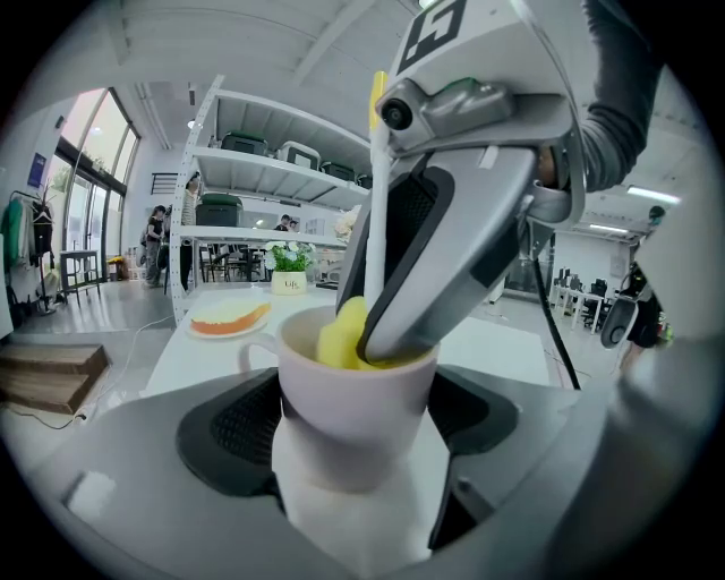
- Distance (the white cup at (358, 392), the surface at (231, 189)): 1.65 m.
- the surface at (341, 173) observed depth: 1.18 m.
- the white cup at (358, 392) depth: 0.04 m.
- the surface at (489, 368) depth value: 0.18 m.
- dist the surface at (296, 292) to the surface at (489, 368): 0.53 m.
- deeper of the surface at (231, 189) and the surface at (323, 221): The surface at (323, 221).
- camera depth of the surface at (296, 292): 0.54 m.
- sensor-to-surface at (491, 330) distance: 0.32 m.
